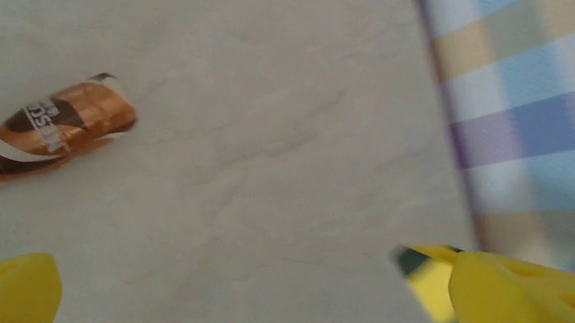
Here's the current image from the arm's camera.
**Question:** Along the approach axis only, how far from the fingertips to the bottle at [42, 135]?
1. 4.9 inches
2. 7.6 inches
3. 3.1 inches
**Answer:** 2

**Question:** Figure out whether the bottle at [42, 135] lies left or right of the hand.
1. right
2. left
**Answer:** 2

